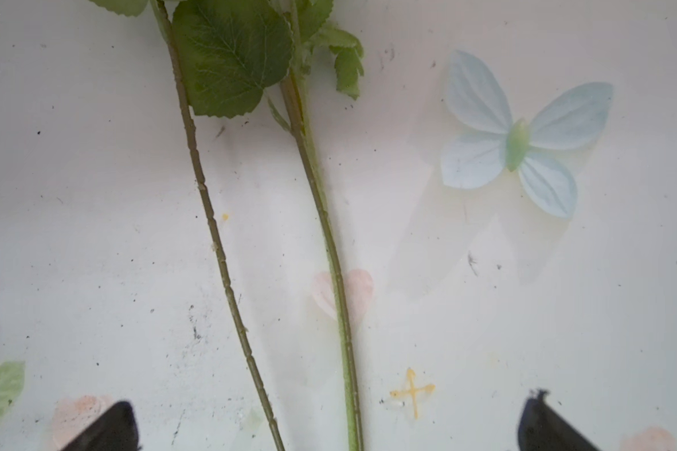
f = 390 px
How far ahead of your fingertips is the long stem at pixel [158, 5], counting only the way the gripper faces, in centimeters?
16.6
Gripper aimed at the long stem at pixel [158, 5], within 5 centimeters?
No
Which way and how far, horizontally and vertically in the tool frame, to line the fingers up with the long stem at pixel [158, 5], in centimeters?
left 9.2, up 8.1
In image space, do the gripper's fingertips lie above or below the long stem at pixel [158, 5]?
Below
